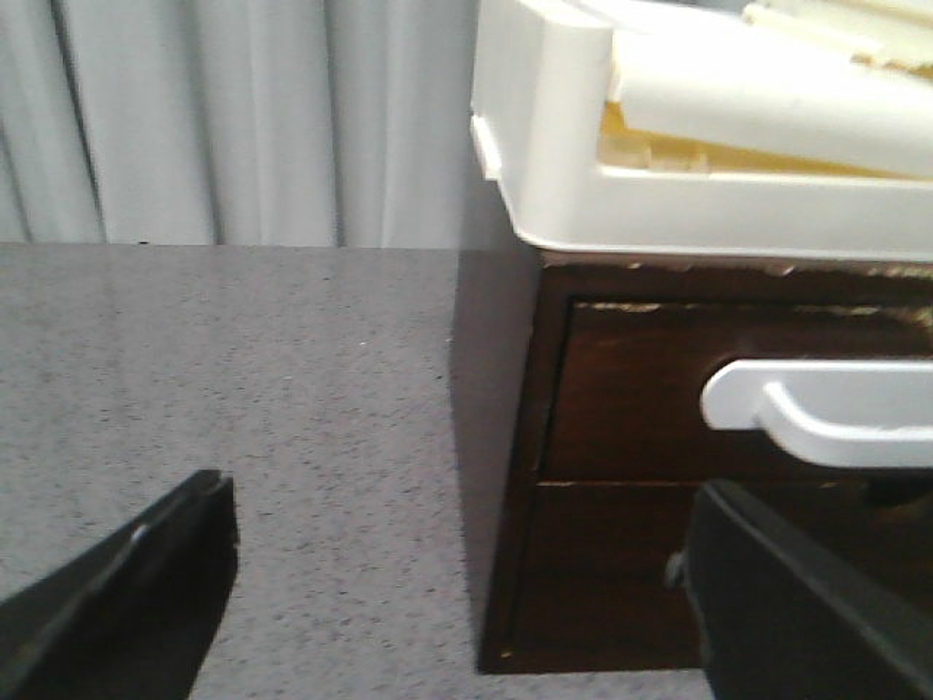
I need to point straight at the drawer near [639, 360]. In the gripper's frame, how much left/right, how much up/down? right: 0.065 m and down: 0.034 m
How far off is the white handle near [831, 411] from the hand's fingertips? 0.207 m
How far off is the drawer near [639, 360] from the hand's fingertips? 0.161 m
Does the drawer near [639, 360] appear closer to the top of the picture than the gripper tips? yes
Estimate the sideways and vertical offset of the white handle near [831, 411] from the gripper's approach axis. right: 0.139 m and down: 0.055 m
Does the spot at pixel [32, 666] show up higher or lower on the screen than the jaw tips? lower
